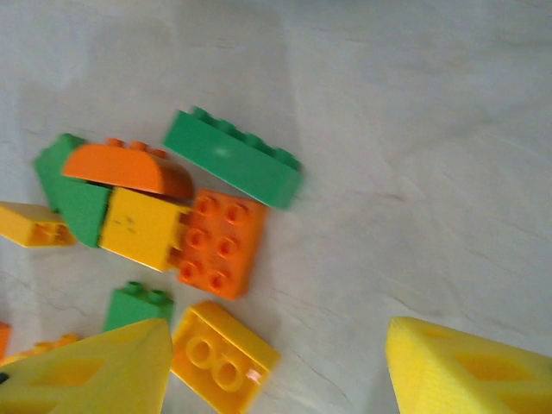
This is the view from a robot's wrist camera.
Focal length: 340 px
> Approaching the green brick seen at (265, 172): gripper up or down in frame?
up
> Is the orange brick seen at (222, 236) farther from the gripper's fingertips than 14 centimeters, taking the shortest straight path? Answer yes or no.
no
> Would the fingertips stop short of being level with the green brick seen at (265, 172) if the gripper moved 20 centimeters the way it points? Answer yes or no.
no
